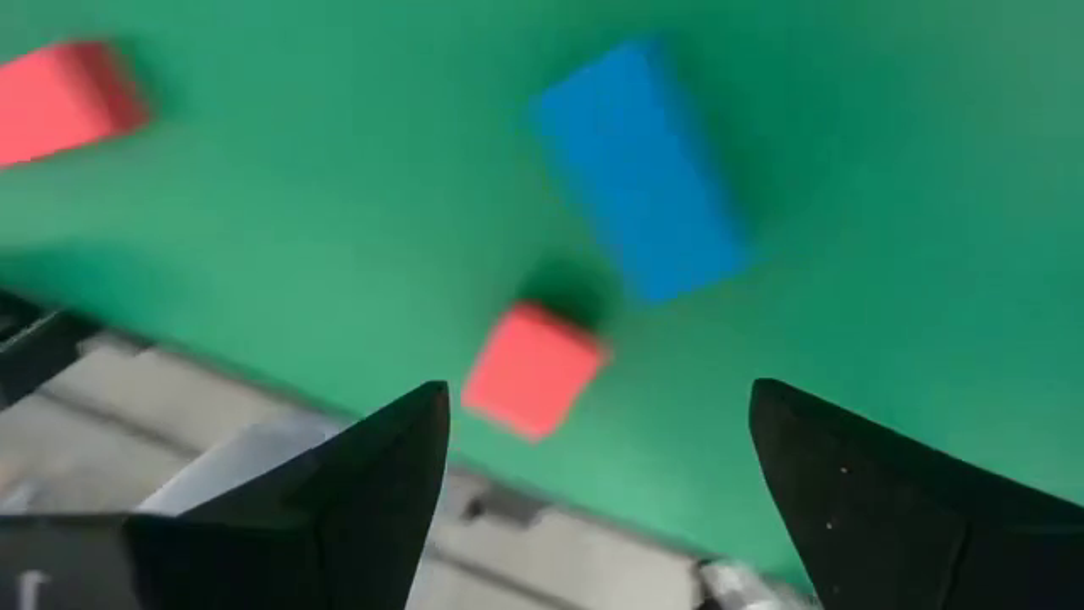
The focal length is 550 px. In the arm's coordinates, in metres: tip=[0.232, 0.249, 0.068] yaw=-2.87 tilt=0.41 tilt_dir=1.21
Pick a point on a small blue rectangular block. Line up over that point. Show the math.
Small blue rectangular block: pixel (641, 170)
Going straight down, the gripper lands at: (629, 256)
Gap right in the picture ~ 0.000 m
Gap up in the picture ~ 0.024 m
Picture right, in the arm's axes = (cos(yaw), sin(yaw)) = (cos(-2.87), sin(-2.87)) = (-0.963, -0.268)
Picture up, in the arm's axes = (-sin(yaw), cos(yaw)) = (0.268, -0.963)
Move = gap right * picture right + gap up * picture up = 0.000 * (-0.963, -0.268) + 0.024 * (0.268, -0.963) = (0.006, -0.023) m
New position = tip + move = (0.232, 0.249) + (0.006, -0.023) = (0.238, 0.226) m
Distance to move = sqrt(0.006**2 + (-0.023)**2) = 0.024 m
Lined up before the move (within 0.02 m)? 0.024 >= 0.02, so no
